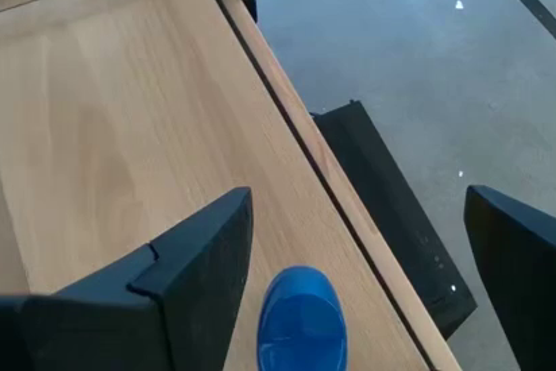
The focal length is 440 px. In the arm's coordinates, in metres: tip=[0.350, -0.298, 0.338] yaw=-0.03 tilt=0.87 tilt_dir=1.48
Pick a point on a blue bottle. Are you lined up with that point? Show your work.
Blue bottle: pixel (298, 317)
Where the gripper would land if lowered straight down: (330, 282)
Error right in the image ≈ -0.015 m
Error up in the image ≈ -0.016 m
Image right, in the arm's axes = (cos(yaw), sin(yaw)) = (cos(-0.03), sin(-0.03)) = (1.000, -0.030)
Image up, in the arm's axes = (-sin(yaw), cos(yaw)) = (0.030, 1.000)
Move = error right * image right + error up * image up = -0.015 * (1.000, -0.030) + (-0.016) * (0.030, 1.000) = (-0.015, -0.016) m
Target = tip + move = (0.350, -0.298) + (-0.015, -0.016) = (0.335, -0.314) m
Length of the move = sqrt((-0.015)^2 + (-0.016)^2) = 0.022 m
Lined up (within 0.02 m)? 0.022 >= 0.02, so no
